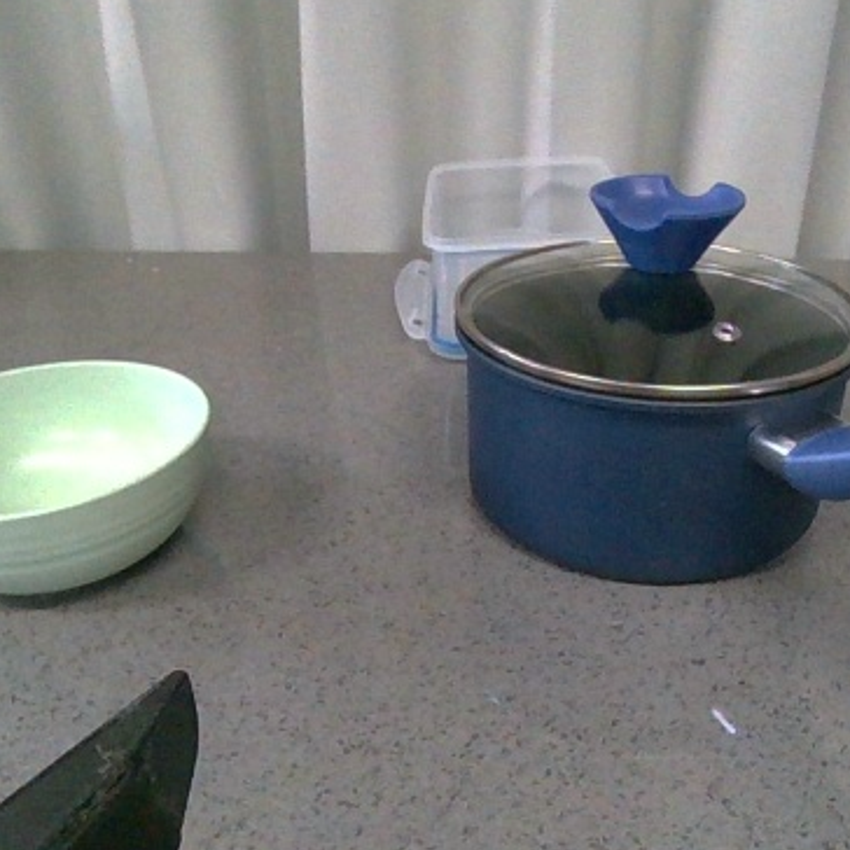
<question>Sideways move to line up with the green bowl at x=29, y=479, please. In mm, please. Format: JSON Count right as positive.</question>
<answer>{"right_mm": -211}</answer>
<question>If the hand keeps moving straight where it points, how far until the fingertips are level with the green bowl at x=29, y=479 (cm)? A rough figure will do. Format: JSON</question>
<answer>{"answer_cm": 28}</answer>
